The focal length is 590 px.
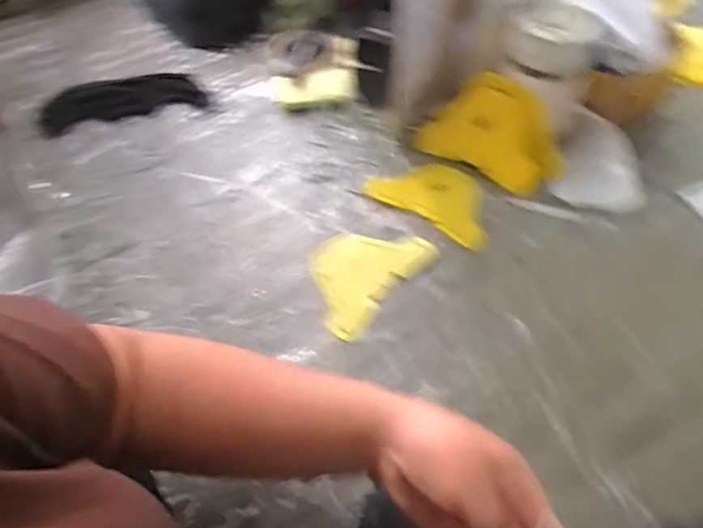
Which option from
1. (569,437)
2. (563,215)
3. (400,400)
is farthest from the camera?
(563,215)

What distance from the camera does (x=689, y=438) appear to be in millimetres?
486

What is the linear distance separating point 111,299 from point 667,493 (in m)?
0.520

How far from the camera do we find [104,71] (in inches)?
32.48

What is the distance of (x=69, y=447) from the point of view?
1.074 feet

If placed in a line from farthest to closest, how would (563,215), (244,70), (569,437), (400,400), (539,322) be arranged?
(244,70) → (563,215) → (539,322) → (569,437) → (400,400)

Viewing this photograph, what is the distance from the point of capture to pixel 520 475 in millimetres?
360

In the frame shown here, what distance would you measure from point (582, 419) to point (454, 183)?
0.951 ft

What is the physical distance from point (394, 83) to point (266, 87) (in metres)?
0.173

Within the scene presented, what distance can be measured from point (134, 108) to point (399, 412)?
1.837ft

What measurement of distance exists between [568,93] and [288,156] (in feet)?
1.036

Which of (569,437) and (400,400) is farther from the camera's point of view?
(569,437)

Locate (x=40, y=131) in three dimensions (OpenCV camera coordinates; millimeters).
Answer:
(-395, -168, 747)

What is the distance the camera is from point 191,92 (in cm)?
76.1

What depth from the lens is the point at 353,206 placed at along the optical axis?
0.649m

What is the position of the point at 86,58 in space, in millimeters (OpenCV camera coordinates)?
(-374, -290, 831)

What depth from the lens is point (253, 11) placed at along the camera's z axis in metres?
0.850

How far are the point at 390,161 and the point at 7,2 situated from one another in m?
0.653

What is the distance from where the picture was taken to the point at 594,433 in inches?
19.32

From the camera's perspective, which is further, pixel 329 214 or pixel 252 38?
pixel 252 38

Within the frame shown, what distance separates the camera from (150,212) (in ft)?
2.153

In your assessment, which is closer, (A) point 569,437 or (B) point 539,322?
(A) point 569,437

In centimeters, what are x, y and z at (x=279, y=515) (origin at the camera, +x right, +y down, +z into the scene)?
(-5.7, 19.7, 46.2)
